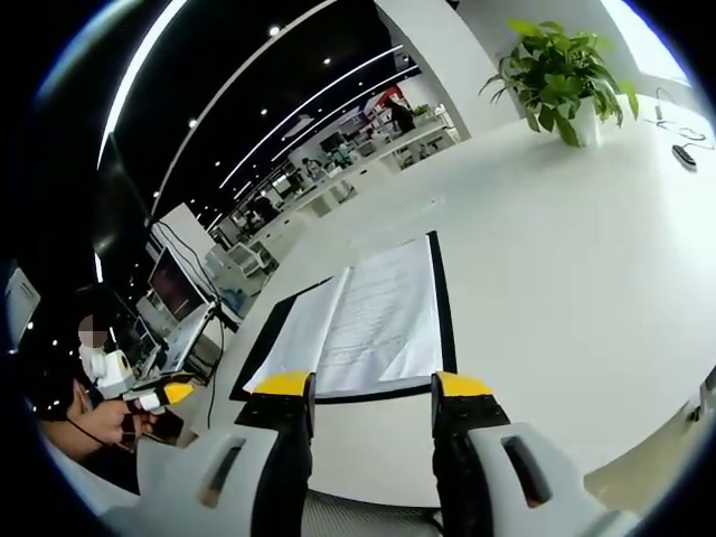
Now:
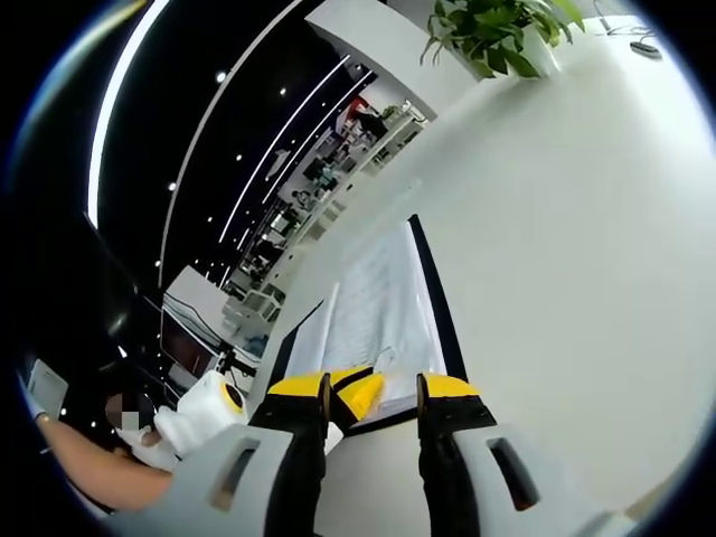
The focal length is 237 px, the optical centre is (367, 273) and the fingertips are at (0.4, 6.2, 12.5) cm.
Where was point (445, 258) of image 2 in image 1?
[456, 279]
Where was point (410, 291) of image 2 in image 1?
[422, 297]
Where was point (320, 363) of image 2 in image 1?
[324, 336]
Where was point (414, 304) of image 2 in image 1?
[425, 309]
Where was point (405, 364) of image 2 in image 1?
[411, 353]
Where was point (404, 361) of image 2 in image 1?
[410, 351]
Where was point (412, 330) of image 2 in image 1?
[420, 329]
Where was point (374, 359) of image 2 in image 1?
[380, 343]
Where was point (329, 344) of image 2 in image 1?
[335, 321]
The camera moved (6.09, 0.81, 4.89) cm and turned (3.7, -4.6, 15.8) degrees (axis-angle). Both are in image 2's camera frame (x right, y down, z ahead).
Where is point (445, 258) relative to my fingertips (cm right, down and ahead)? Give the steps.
In image 1: (456, 279)
Lens distortion: small
With the camera's turn undone = (456, 279) rotated by (-3.7, 4.6, -15.8) degrees = (479, 267)
Parallax in x = 479 - 445 = 34 px
Pixels from centre = 479 - 367 = 112 px
Depth = (focal length × move right - pixels from centre × move ahead) / parallax = (237 × 6.09 - 112 × 4.89) / 34 = (1443.33 - 547.68) / 34 = 895.65 / 34 = 26.3 cm
Right of the camera ≈ 9.1 cm
Down from the camera ≈ -1.7 cm
From the fingertips = (right, down, depth) - fingertips = (9.1, -1.7, 26.3) - (0.4, 6.2, 12.5) = (8.7, -7.9, 13.8) cm
Between the fingers? no
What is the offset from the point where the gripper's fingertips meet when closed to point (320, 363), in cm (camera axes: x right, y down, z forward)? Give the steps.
In image 1: (324, 336)
Lens distortion: small
With the camera's turn undone = (324, 336) rotated by (-3.7, 4.6, -15.8) degrees = (364, 359)
Parallax in x = 364 - 320 = 44 px
Pixels from centre = 364 - 367 = -3 px
Depth = (focal length × move right - pixels from centre × move ahead) / parallax = (237 × 6.09 - (-3) × 4.89) / 44 = (1443.33 - (-14.67)) / 44 = 1458 / 44 = 33.1 cm
Right of the camera ≈ -7.0 cm
Down from the camera ≈ 13.4 cm
From the fingertips = (right, down, depth) - fingertips = (-7.0, 13.4, 33.1) - (0.4, 6.2, 12.5) = (-7.4, 7.2, 20.6) cm
Between the fingers? no
